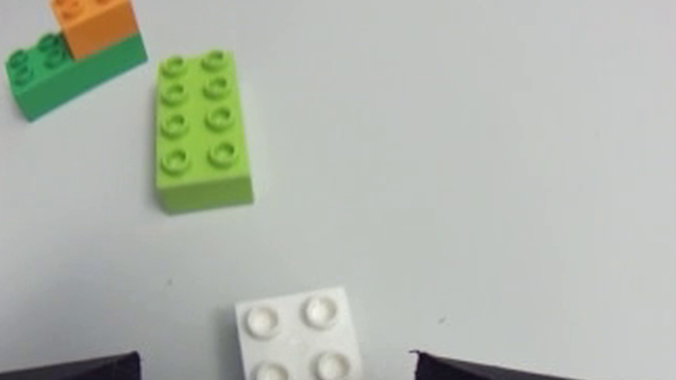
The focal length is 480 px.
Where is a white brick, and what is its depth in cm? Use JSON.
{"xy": [299, 349], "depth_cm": 12.6}
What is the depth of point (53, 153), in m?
0.18
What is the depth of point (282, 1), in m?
0.22
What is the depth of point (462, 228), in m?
0.16
